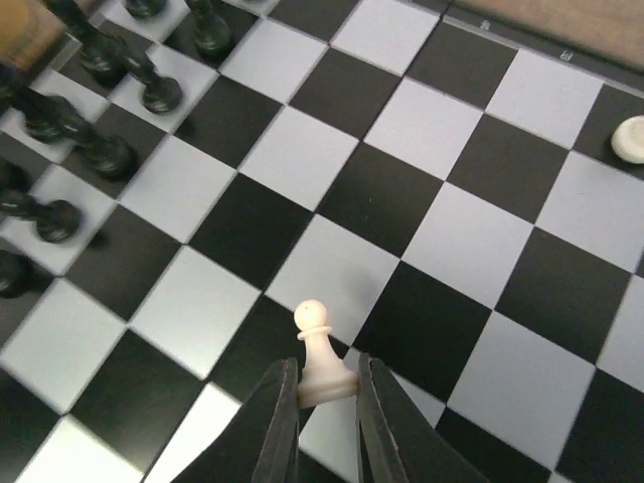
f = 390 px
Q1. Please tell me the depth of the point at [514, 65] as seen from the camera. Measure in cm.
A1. 14.5 cm.

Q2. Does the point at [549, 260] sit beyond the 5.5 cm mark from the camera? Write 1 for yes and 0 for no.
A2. 1

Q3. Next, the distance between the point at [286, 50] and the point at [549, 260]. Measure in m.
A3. 0.122 m.

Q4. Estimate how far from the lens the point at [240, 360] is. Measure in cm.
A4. 12.0 cm.

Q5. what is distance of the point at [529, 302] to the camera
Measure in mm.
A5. 119 mm.

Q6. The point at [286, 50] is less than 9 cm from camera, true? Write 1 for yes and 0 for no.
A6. 0

